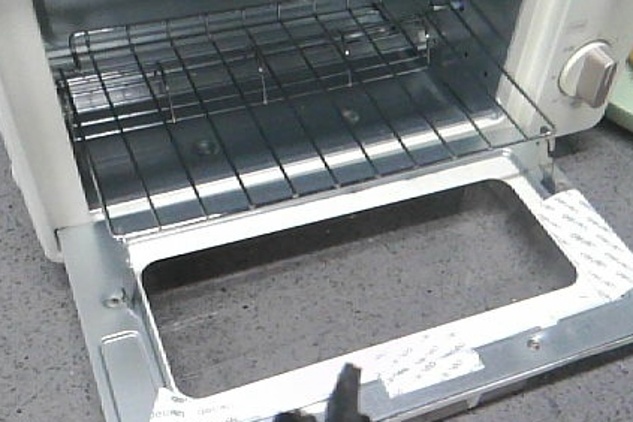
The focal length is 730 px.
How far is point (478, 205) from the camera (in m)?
0.47
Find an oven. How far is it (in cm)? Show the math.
Pixel: (214, 132)
Edge pixels: (41, 244), (619, 63)
Span in pixels = sqrt((619 - 41)^2 + (244 - 63)^2) = 606 px
True span: about 33.4 cm
Distance = focal length * true span / span in pixels = 730 * 33.4 / 606 = 40.2 cm
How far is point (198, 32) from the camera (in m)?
0.50
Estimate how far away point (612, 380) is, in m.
0.39
